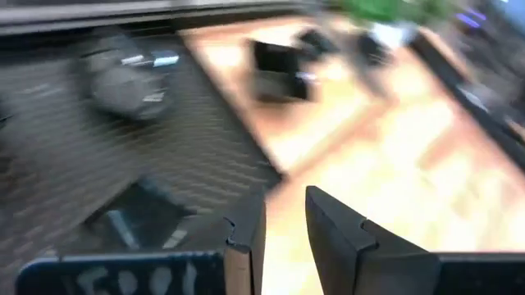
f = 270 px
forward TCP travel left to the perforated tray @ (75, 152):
0.106 meters
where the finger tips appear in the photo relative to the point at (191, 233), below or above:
above
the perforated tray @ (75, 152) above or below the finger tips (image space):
above
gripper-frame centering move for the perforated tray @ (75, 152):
left by 0.167 meters; down by 0.021 meters
